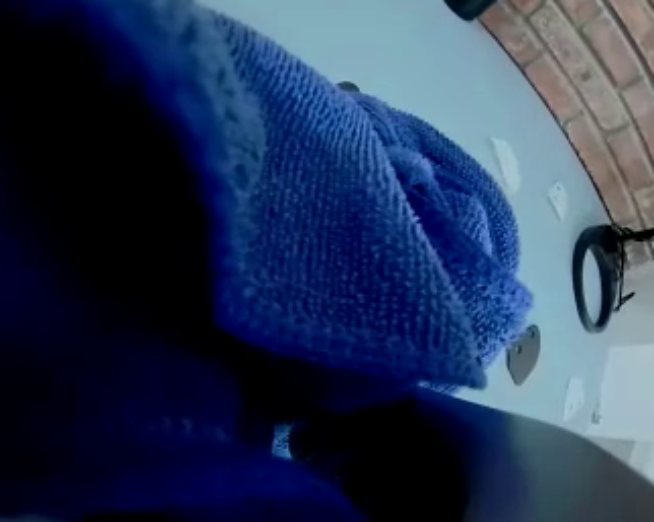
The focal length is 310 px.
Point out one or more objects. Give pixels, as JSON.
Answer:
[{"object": "cloth", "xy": [319, 212]}]

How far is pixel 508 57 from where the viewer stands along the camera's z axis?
419 mm

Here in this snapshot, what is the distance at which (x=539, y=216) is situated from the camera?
36.0cm

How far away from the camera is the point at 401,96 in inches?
10.79

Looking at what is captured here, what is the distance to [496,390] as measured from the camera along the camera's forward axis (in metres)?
0.283

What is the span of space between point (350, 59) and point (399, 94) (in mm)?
59

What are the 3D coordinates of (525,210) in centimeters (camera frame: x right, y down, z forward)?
(24.0, -5.3, 34.4)

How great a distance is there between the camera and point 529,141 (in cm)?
38.4

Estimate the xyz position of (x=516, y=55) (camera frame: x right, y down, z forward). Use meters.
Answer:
(0.334, -0.324, 0.412)

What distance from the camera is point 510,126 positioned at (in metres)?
0.365

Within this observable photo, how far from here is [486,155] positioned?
1.060ft

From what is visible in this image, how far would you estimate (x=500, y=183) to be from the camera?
327 millimetres
